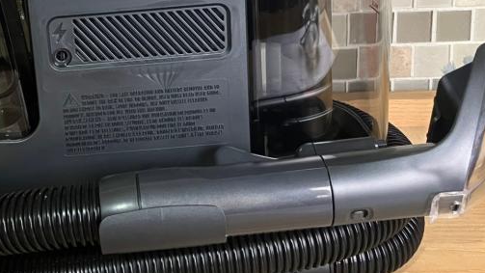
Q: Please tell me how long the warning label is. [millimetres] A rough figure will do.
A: The estimate for the length of the warning label is 82 millimeters.
